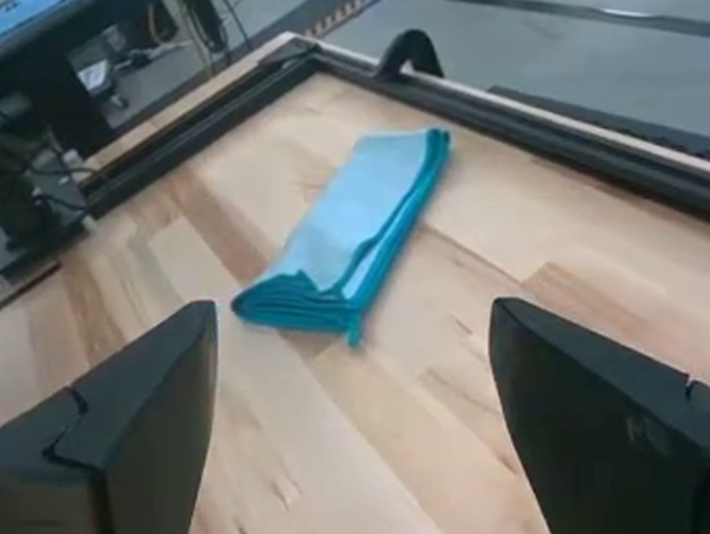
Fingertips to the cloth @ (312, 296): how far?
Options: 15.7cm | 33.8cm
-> 33.8cm
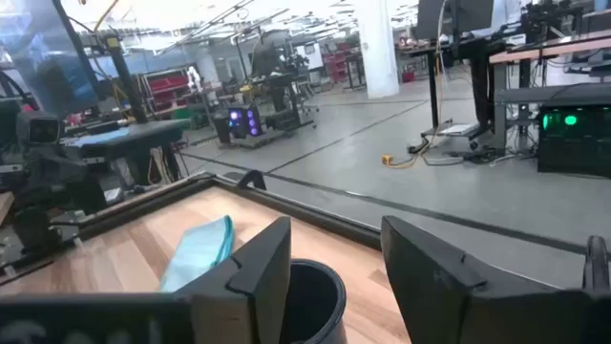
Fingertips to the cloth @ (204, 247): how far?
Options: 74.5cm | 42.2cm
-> 42.2cm
